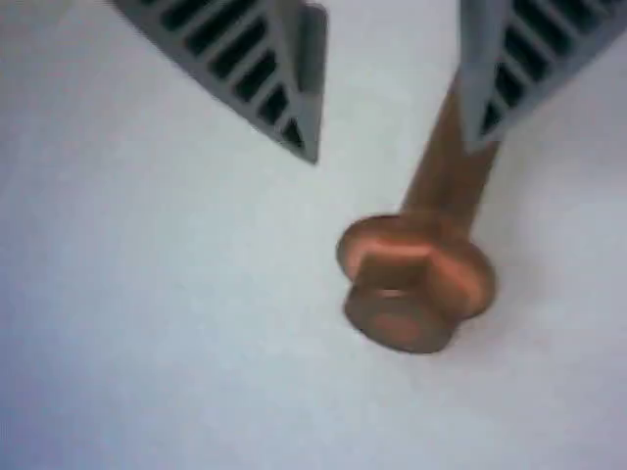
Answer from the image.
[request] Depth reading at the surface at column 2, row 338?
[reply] 15.0 cm
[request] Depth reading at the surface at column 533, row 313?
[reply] 17.9 cm
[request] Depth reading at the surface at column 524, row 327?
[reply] 17.9 cm
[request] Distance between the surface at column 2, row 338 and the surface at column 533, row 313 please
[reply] 19.6 cm
